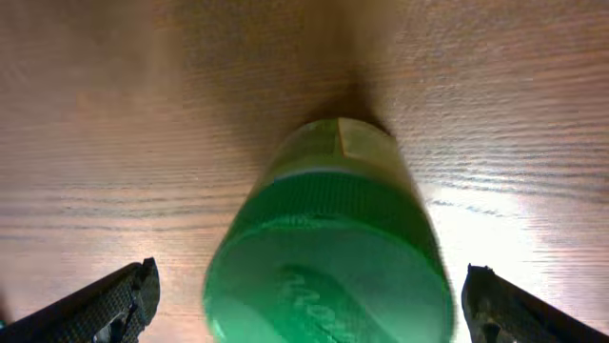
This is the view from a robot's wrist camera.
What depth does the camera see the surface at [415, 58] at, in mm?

It's 126 mm away.

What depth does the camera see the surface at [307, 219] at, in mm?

It's 68 mm away.

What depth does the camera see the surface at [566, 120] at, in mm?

It's 127 mm away.

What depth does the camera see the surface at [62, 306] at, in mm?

It's 65 mm away.

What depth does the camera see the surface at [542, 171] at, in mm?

It's 136 mm away.

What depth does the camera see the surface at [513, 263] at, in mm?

It's 156 mm away.

